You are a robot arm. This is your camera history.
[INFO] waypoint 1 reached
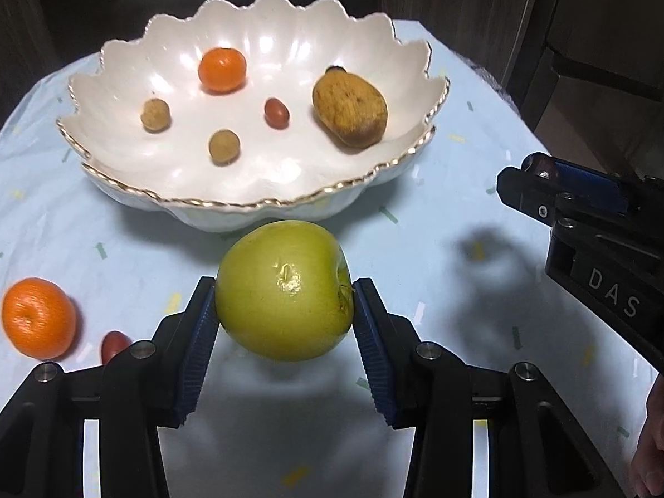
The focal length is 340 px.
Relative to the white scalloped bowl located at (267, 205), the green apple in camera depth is closer.
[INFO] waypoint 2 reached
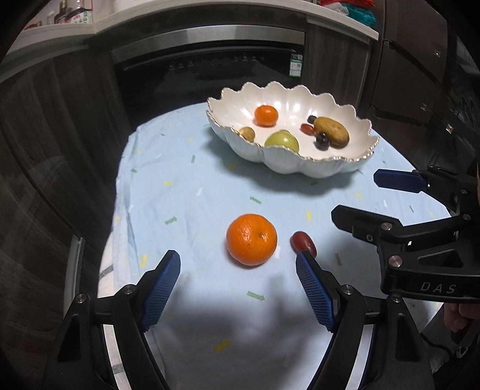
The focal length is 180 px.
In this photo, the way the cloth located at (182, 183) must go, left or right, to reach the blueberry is right.
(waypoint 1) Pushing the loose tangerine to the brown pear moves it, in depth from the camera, farther
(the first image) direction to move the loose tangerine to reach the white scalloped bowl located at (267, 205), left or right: right
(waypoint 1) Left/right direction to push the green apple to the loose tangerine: left.
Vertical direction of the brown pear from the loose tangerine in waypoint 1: up
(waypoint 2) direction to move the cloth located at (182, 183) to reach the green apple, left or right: right
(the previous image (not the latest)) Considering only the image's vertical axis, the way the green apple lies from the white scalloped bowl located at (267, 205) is down.
